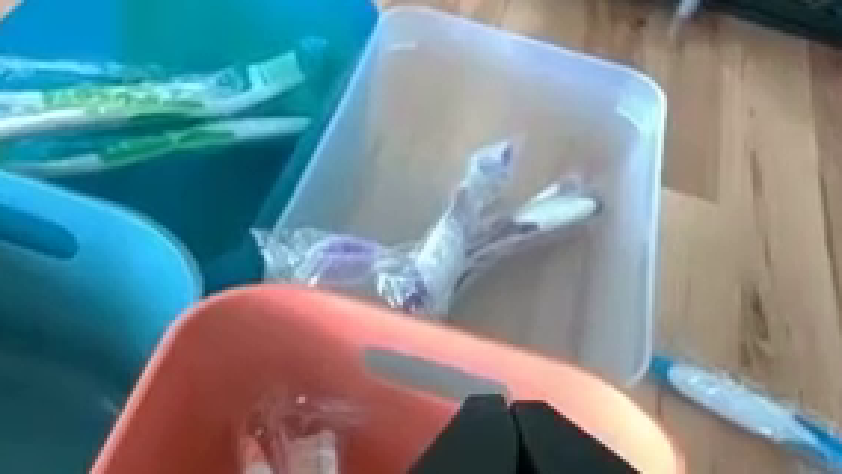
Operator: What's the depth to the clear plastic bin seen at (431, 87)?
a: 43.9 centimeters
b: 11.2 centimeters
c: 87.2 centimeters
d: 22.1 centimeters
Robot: a: 43.9 centimeters
